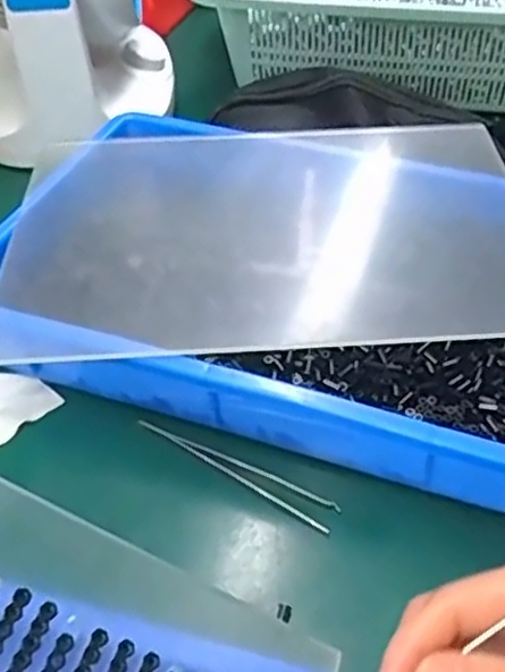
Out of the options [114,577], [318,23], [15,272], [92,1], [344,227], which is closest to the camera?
[114,577]

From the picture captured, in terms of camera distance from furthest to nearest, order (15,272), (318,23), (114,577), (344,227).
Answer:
(318,23)
(344,227)
(15,272)
(114,577)

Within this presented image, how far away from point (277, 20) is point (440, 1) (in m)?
0.15

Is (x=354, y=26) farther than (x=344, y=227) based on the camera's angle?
Yes

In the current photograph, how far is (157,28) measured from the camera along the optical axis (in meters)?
0.82

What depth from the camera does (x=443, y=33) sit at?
0.63 meters

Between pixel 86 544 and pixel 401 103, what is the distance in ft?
1.40

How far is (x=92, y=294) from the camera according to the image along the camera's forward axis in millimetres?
463

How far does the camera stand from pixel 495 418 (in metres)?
0.43

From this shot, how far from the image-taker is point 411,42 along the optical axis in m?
0.65

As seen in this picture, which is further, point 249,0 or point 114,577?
point 249,0

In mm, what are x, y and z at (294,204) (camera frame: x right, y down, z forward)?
(31, -97, 536)

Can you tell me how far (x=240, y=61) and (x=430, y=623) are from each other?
0.59m

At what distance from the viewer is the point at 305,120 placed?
0.60 meters

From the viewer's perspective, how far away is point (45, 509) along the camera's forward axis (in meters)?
0.30

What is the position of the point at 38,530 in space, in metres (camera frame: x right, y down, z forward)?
(-0.082, 0.075, 0.294)

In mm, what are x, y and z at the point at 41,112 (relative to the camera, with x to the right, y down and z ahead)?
(-175, -187, 621)

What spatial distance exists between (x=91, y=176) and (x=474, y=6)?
1.192ft

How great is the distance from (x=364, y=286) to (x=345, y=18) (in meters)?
0.29

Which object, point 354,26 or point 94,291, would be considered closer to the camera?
point 94,291

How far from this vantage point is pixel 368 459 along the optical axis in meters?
0.41

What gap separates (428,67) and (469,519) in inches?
17.33

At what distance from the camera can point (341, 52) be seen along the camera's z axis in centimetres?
67.1
